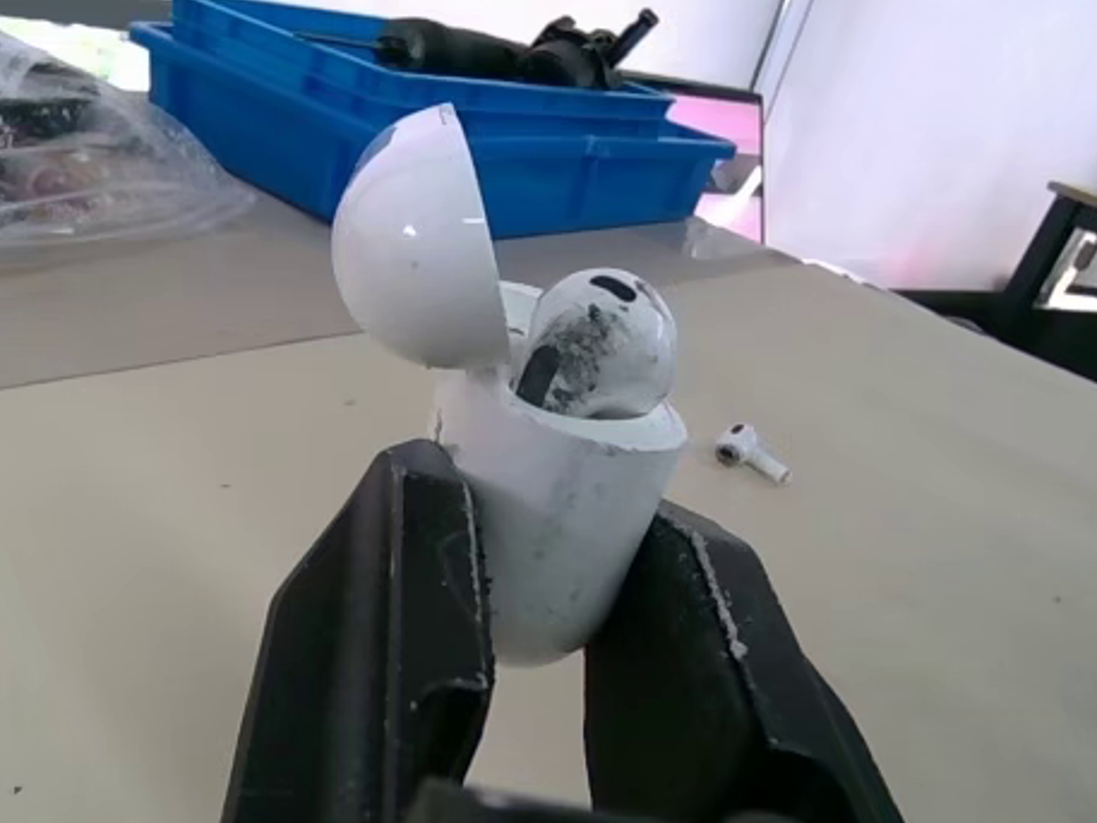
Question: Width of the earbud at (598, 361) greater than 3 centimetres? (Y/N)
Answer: N.

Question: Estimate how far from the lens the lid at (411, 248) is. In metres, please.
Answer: Approximately 0.073 metres.

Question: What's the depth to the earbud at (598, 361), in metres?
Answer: It's roughly 0.079 metres from the lens.

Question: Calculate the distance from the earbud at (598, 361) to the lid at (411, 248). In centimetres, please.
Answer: It comes to 1.8 centimetres.

